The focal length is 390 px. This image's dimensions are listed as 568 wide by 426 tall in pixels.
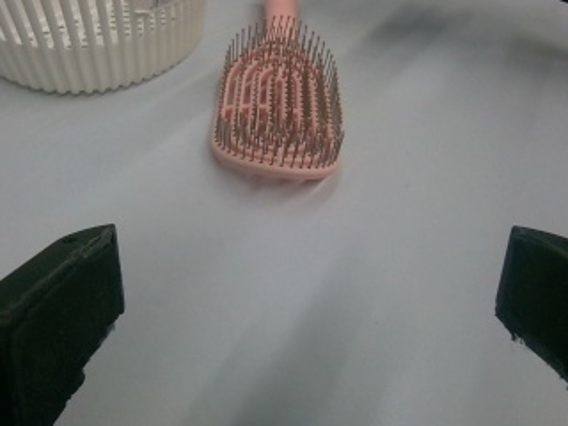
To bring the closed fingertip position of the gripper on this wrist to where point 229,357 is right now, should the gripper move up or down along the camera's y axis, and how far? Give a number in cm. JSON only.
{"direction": "down", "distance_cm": 4.8}

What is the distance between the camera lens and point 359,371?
0.502 feet

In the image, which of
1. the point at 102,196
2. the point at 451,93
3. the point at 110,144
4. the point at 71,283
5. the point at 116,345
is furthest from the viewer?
the point at 451,93

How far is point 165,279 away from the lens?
16.3 cm

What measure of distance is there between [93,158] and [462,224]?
0.200 meters

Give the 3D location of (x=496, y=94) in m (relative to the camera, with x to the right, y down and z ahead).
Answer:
(0.167, -0.093, 0.306)

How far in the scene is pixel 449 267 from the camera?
0.632 feet

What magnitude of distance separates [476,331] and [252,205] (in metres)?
0.119

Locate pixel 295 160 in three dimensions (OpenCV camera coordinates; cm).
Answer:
(0.6, -2.8, 20.4)

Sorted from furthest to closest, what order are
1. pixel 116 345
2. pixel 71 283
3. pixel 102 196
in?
pixel 102 196 > pixel 116 345 > pixel 71 283

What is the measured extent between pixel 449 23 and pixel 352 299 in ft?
1.074

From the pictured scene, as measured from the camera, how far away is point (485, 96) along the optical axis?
30.1cm

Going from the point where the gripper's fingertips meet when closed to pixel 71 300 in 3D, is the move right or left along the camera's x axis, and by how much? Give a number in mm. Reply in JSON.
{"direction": "left", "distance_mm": 44}

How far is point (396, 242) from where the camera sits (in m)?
0.197

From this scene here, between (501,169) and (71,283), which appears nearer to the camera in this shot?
(71,283)

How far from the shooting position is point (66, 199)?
17.9 cm

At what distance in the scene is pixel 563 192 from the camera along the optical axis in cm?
24.5

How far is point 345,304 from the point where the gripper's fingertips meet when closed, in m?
0.068

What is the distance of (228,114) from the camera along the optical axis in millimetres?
226

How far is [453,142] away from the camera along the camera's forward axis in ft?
0.845

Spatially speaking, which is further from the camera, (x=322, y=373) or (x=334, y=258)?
(x=334, y=258)

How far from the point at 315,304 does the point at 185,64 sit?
0.187m

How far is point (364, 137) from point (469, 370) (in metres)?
0.144

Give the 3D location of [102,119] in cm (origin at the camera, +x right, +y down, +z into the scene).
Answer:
(-10.3, -5.3, 21.5)

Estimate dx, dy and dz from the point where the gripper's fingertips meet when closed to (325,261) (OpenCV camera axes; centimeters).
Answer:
(1.3, 1.6, 6.9)

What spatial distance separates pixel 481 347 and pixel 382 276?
0.167ft

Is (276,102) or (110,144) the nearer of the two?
(110,144)
